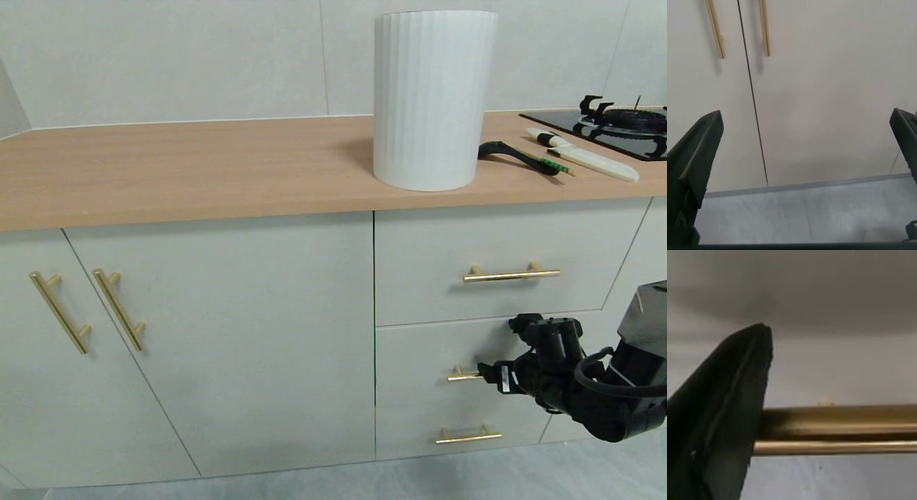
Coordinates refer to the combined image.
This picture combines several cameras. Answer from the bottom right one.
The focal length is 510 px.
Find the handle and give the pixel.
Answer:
[795,428]

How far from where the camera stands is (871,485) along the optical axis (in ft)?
1.736

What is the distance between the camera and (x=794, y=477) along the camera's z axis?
555 millimetres

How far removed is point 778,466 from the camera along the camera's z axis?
56.1 cm

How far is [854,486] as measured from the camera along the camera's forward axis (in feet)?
1.754
